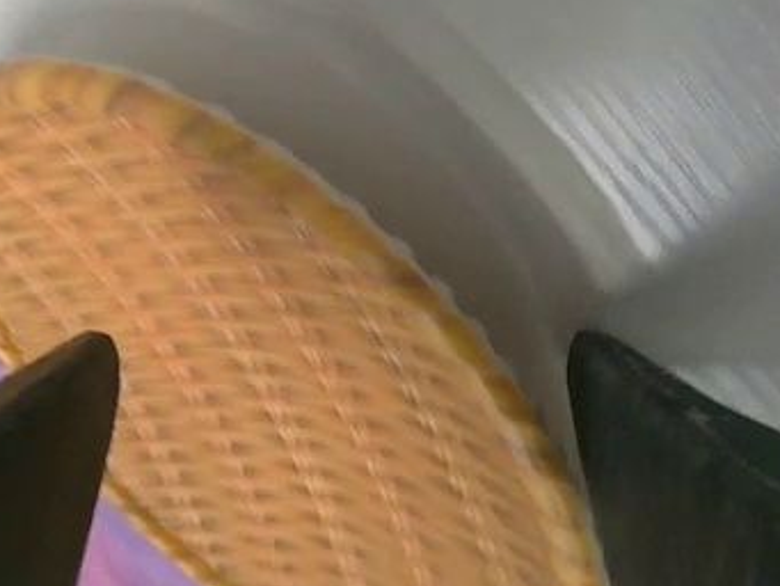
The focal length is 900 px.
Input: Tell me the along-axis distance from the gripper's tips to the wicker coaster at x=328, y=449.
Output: 0.8 centimetres
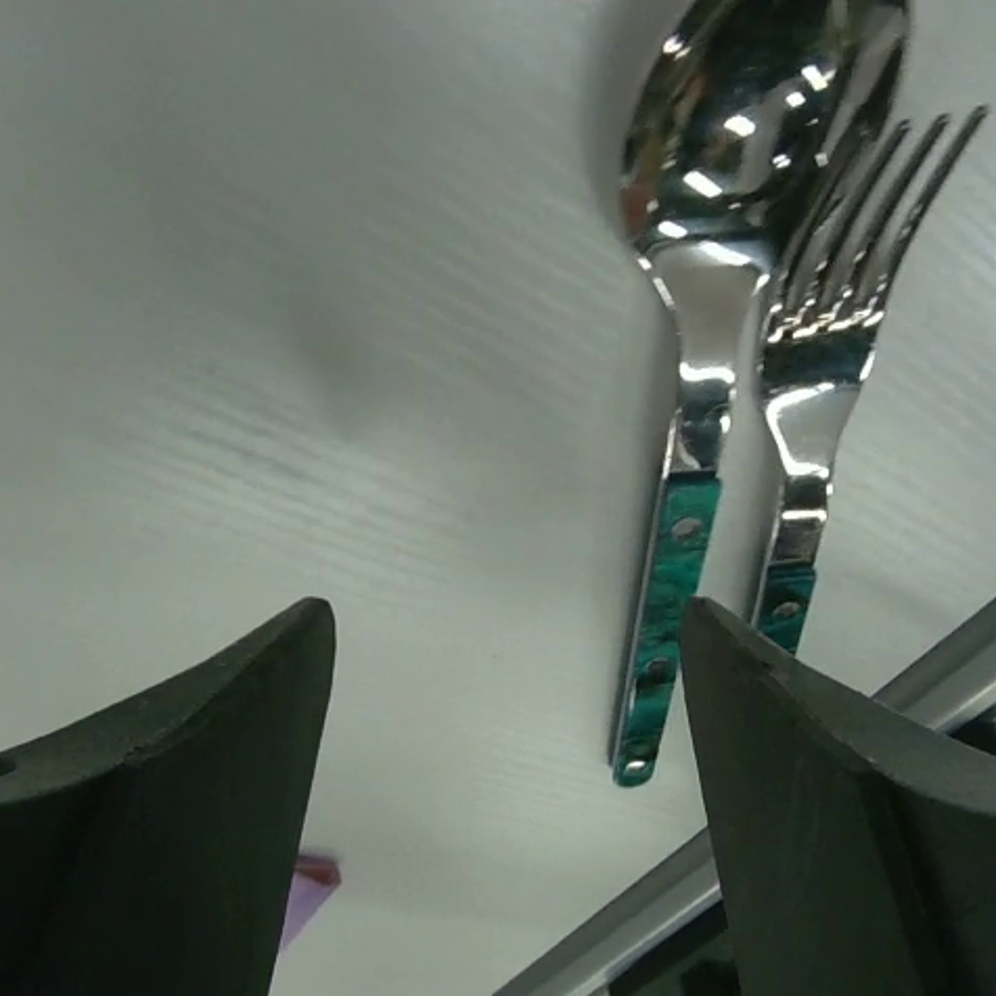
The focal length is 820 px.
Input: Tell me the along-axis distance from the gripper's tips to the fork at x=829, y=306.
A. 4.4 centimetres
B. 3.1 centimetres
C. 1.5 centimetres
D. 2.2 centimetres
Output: A. 4.4 centimetres
